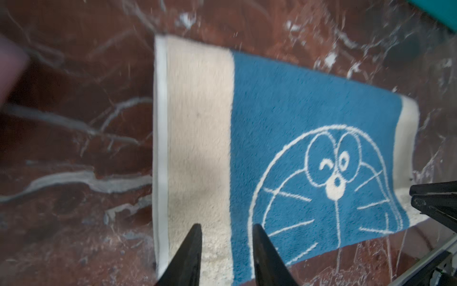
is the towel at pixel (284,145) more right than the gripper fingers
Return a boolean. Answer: True
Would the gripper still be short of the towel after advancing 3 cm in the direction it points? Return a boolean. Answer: True
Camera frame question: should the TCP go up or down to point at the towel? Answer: up
